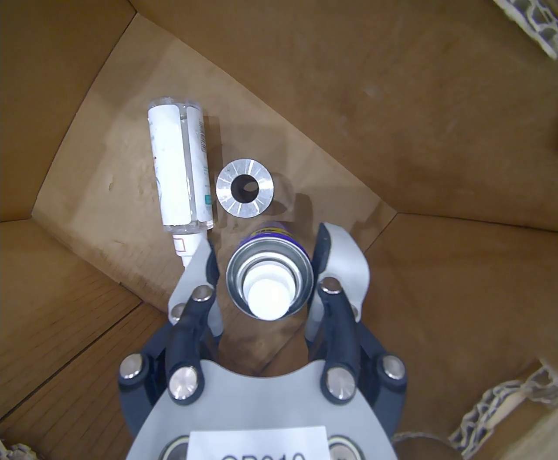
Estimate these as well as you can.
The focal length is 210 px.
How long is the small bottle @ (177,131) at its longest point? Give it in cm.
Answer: 9.7 centimeters
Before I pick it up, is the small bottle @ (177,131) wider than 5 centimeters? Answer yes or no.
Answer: no
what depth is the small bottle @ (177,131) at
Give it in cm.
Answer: 14.8 centimeters
